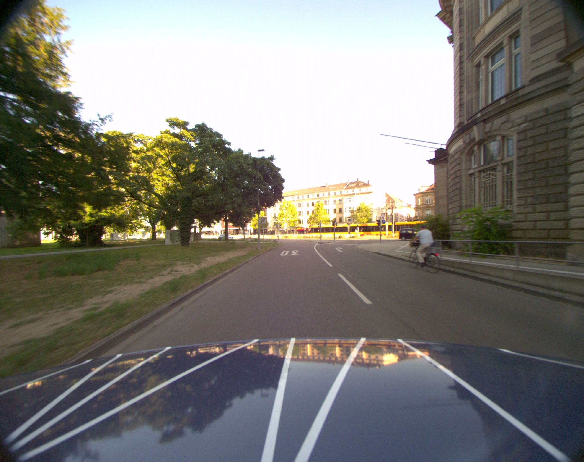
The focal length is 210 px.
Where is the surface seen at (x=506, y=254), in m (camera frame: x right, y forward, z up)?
(9.23, 8.86, -1.03)

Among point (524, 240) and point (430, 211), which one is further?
point (430, 211)

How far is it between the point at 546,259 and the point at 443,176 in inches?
371

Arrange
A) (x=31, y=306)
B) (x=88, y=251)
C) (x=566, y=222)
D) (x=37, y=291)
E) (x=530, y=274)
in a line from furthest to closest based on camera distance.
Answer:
(x=88, y=251)
(x=566, y=222)
(x=530, y=274)
(x=37, y=291)
(x=31, y=306)

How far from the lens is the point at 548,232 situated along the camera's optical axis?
809 cm

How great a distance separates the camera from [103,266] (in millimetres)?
7746

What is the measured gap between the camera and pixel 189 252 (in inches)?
617

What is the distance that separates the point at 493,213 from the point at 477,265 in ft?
10.2

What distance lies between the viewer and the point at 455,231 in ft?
40.2

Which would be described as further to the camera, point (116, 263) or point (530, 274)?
point (116, 263)

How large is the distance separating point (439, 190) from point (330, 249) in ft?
32.0

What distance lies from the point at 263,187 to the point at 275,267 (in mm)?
8379

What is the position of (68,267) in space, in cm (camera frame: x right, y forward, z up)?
(-871, 814, -144)

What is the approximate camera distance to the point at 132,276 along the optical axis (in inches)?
298

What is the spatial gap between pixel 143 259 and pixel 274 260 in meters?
7.16

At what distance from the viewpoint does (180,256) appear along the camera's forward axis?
13.2 m

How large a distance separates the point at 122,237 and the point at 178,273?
53.5m

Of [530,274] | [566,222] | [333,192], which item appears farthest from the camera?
[333,192]

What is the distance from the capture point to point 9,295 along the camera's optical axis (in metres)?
5.12

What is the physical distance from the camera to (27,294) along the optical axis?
5.30m

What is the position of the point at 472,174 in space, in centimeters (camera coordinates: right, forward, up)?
(974, 1113, 304)

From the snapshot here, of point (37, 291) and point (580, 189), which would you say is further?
point (580, 189)

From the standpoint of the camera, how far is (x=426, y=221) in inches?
518
